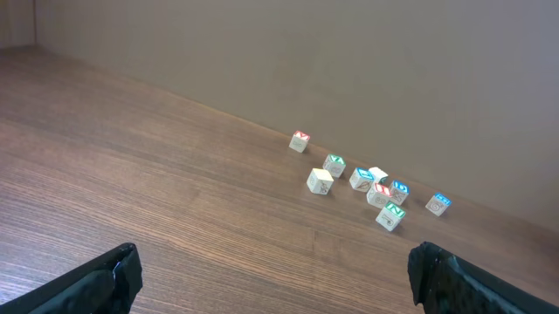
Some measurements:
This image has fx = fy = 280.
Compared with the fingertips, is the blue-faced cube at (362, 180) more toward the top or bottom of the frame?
top

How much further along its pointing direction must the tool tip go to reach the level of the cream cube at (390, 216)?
28.8 cm

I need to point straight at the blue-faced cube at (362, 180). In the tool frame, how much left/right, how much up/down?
14.7 cm to the right, then 19.1 cm down

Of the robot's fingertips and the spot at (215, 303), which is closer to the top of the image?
the robot's fingertips

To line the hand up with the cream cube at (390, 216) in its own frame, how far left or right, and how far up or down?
17.3 cm to the right, then 20.7 cm down

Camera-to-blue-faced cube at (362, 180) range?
51.5 cm

